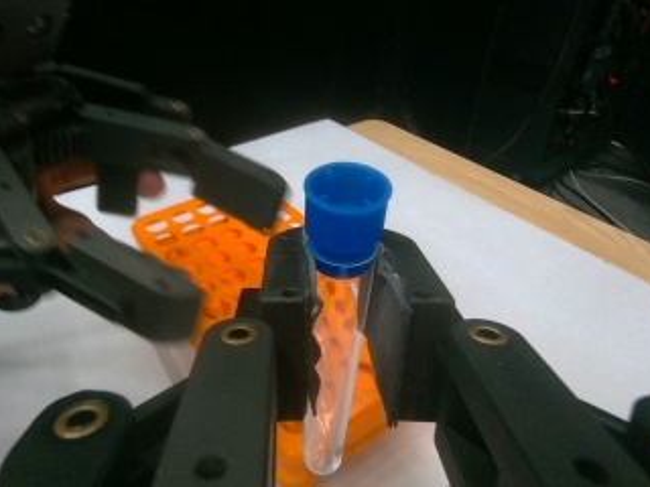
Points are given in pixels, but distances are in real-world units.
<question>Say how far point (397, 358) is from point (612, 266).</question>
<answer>39.9 centimeters</answer>
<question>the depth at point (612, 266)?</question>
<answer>40.0 centimeters</answer>
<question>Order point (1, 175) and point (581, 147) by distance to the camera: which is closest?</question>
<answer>point (1, 175)</answer>
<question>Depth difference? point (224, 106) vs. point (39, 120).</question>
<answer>102.8 centimeters</answer>
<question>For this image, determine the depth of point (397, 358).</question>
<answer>7.8 centimeters</answer>
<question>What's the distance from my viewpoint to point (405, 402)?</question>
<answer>8.1 centimeters</answer>
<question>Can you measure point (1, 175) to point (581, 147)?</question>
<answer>203.0 centimeters</answer>
